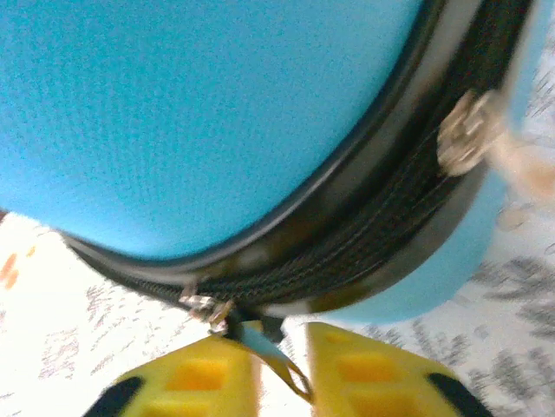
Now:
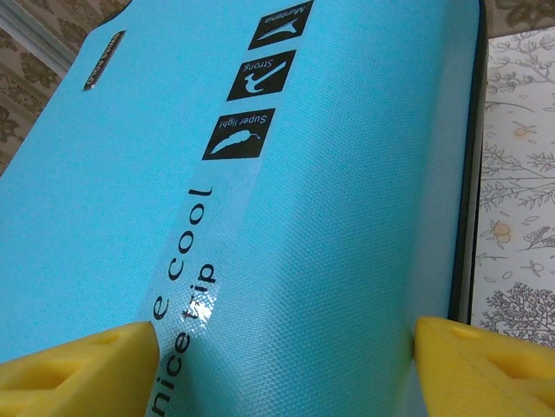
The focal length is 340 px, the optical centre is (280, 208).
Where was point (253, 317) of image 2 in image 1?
out of view
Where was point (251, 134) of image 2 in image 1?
out of view
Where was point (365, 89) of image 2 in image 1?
out of view
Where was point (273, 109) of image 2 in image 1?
out of view
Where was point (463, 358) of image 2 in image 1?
on the gripper
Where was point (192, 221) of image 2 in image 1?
out of view
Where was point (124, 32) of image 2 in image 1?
out of view
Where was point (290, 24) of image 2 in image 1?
out of view
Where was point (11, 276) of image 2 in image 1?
out of view
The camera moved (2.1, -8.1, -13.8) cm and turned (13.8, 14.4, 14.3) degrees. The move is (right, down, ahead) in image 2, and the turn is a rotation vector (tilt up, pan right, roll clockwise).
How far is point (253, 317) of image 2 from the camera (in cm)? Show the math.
In image 1: out of view, so can't triangulate
Depth ≈ 8.6 cm
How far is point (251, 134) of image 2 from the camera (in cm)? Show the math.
In image 1: out of view, so can't triangulate
Depth ≈ 11.7 cm
